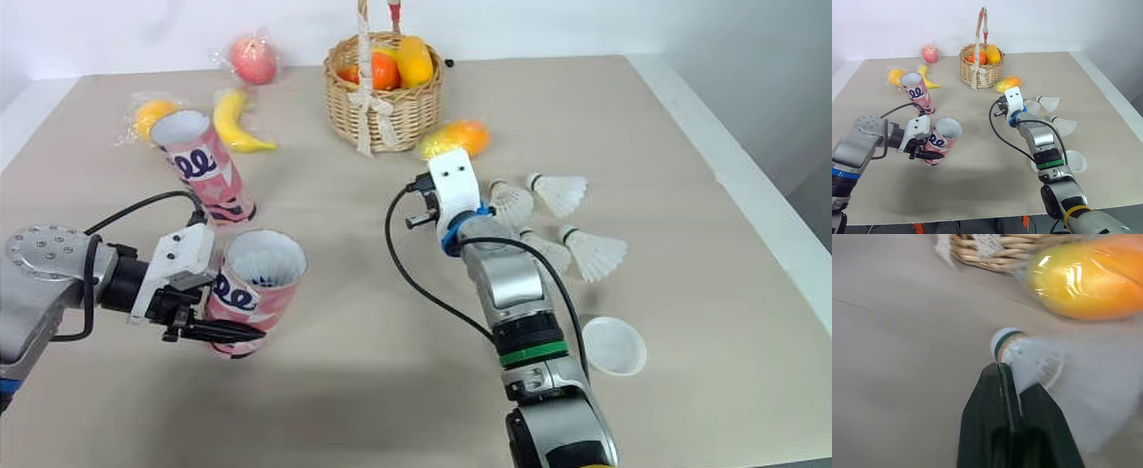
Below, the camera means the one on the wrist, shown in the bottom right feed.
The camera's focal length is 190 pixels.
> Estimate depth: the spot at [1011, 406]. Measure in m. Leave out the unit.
0.061
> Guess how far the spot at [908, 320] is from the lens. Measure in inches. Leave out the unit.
6.2
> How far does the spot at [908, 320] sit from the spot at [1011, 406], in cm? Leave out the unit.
12.8
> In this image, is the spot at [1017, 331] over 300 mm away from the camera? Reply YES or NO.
NO
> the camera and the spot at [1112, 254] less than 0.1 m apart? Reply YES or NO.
NO
